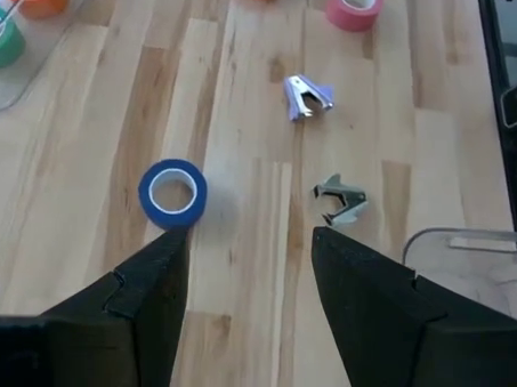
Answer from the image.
The axial distance from the jaws to the orange tape roll at 45,3 is 349 millimetres.
The horizontal and vertical correction to target the orange tape roll at 45,3 is 202 millimetres left and 105 millimetres up.
Horizontally, the blue tape roll at 174,169 is offset from the gripper to the left.
In the gripper's forward direction, the gap from the tips to the blue tape roll at 174,169 measures 225 millimetres.
